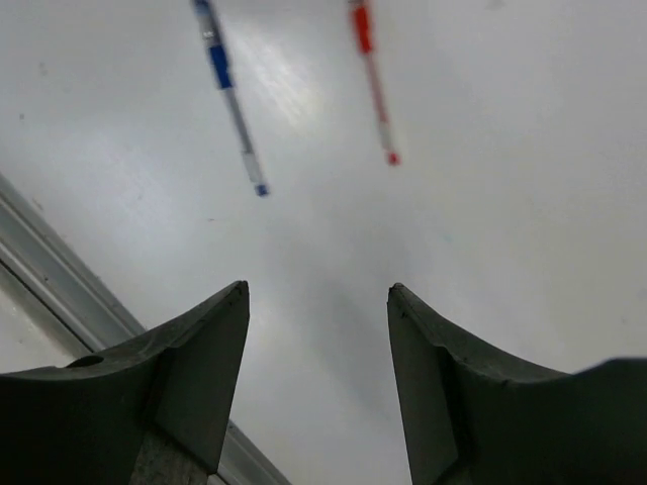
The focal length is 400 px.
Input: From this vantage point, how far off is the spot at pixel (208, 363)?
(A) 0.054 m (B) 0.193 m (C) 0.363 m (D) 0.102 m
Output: D
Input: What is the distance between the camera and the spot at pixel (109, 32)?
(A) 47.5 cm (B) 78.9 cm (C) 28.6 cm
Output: C
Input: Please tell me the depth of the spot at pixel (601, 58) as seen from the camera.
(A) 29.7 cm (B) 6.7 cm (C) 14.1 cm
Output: A
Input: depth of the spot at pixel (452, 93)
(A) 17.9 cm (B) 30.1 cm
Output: B
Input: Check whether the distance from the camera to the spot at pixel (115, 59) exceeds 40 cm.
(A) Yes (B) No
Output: B
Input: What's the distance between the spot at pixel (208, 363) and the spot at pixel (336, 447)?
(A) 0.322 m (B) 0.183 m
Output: A
